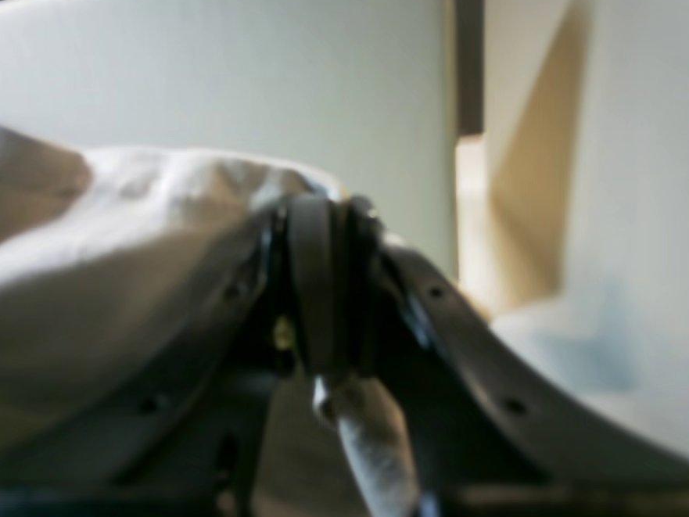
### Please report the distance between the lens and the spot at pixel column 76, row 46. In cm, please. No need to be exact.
about 40 cm

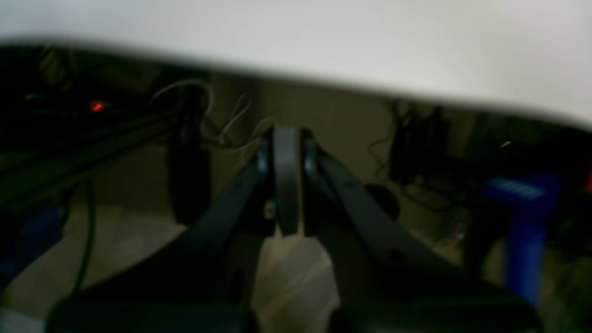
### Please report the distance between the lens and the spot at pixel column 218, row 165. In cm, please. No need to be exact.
about 82 cm

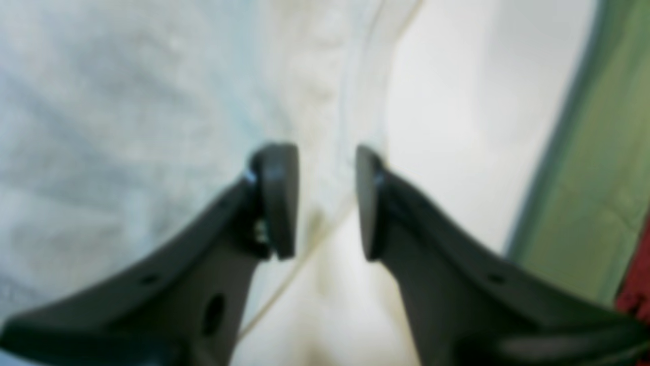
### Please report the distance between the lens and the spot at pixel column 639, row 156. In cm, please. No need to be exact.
about 26 cm

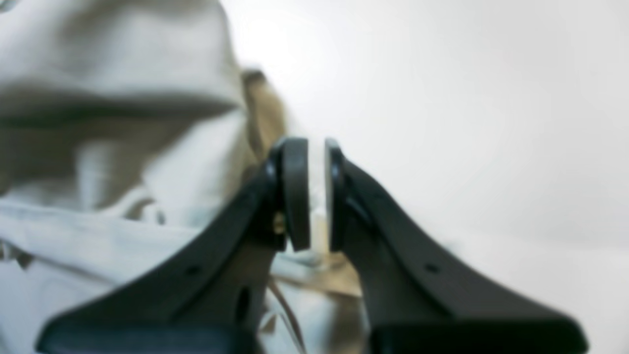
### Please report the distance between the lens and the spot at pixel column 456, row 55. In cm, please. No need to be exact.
about 15 cm

